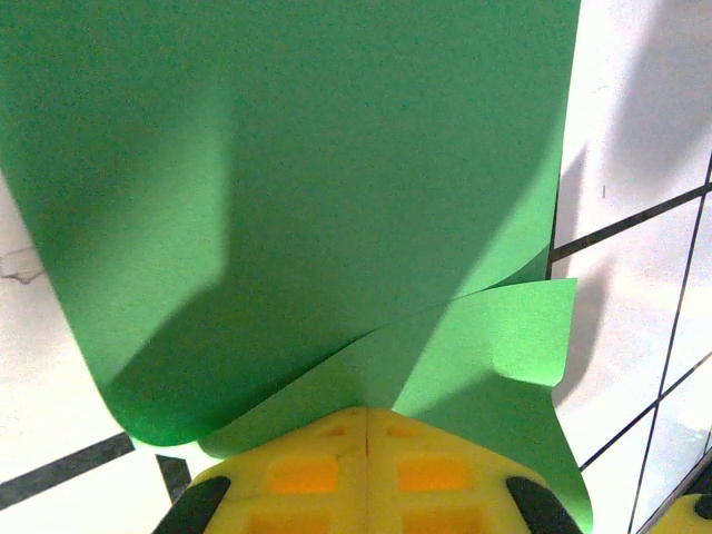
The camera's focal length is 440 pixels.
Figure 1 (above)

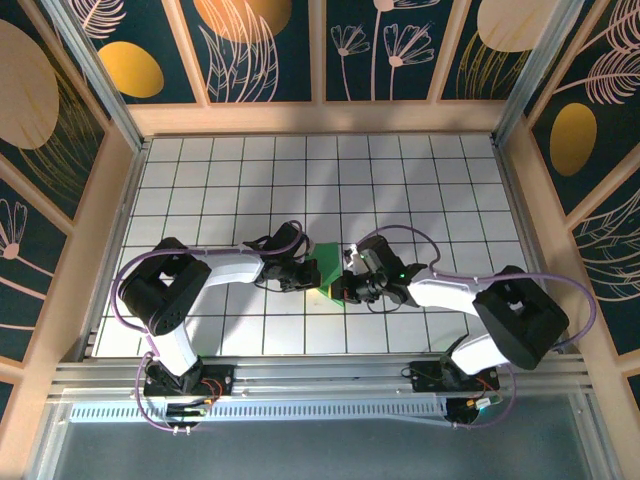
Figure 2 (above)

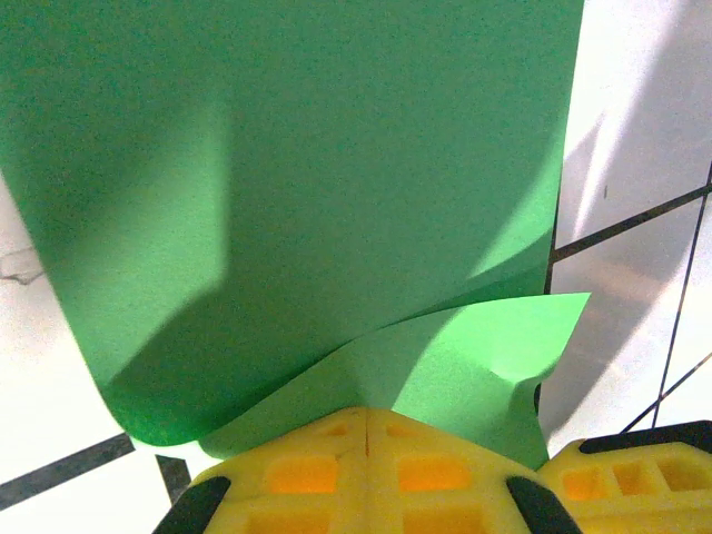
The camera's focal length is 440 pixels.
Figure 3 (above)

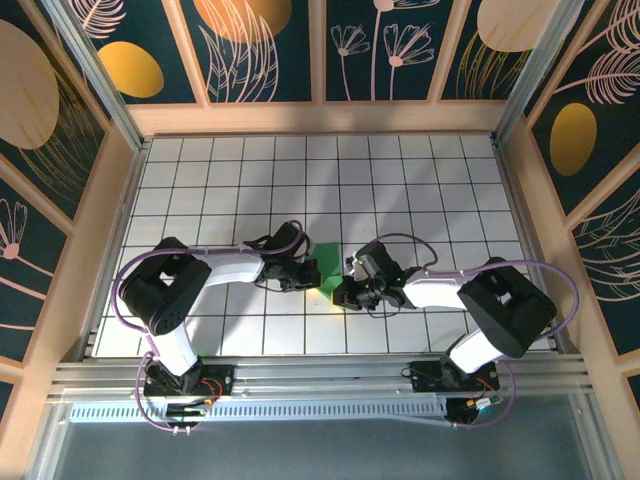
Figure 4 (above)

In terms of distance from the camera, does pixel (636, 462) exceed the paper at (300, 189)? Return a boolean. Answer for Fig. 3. True
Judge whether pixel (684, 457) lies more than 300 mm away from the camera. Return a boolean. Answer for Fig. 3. False
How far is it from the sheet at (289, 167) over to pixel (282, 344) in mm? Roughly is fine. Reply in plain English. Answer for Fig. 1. They're about 30 mm apart.
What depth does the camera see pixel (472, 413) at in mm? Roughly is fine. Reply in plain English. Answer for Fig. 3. Approximately 114 mm.
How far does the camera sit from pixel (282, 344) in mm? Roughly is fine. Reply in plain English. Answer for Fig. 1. About 76 mm.
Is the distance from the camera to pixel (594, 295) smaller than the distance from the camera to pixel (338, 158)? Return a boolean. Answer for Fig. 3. False
